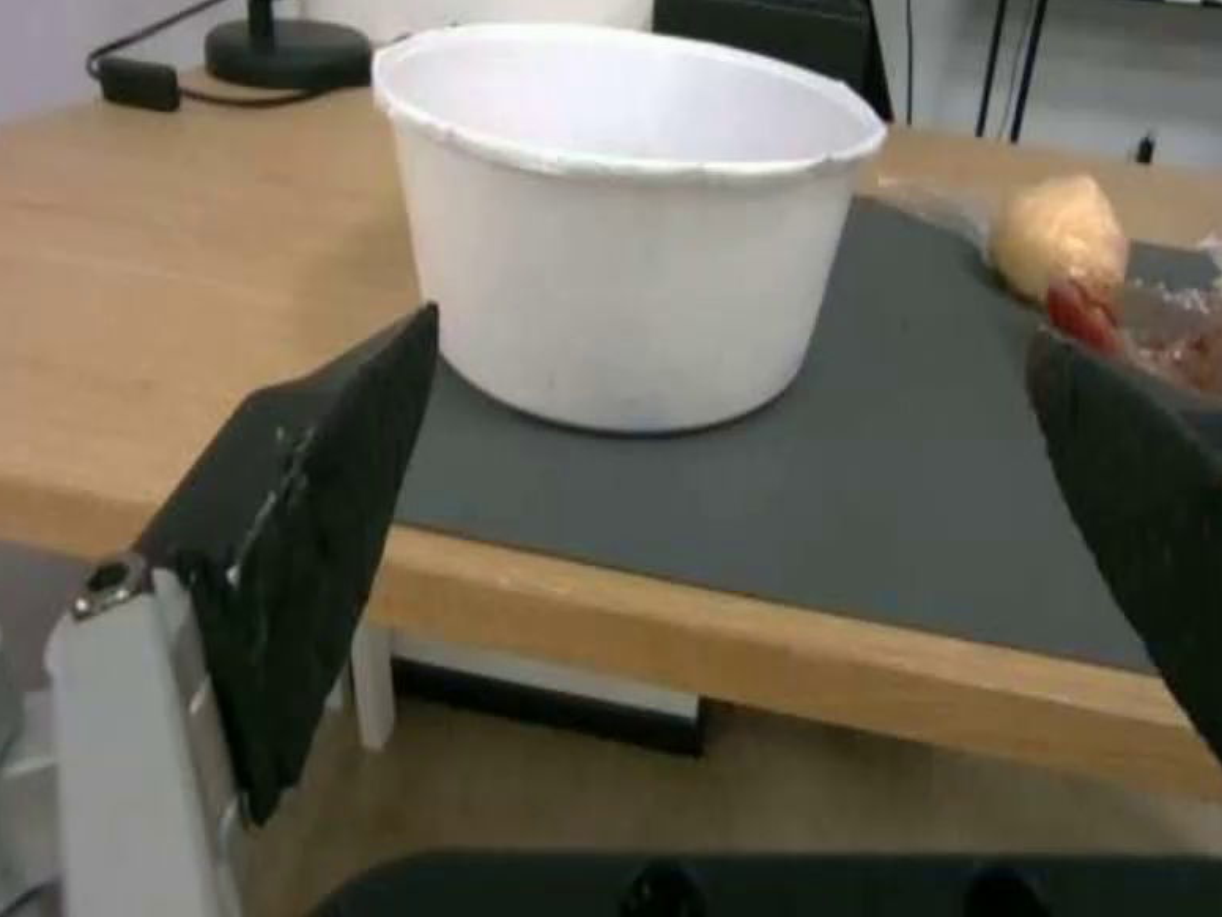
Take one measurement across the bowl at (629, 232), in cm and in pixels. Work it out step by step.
True size ≈ 17.8 cm
Opposite edges: (403, 196), (832, 265)
Apparent size = √((832 - 403)² + (265 - 196)²) = 435 px
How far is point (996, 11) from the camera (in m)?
2.790
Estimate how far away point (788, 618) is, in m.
0.255
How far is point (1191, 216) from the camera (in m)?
0.641
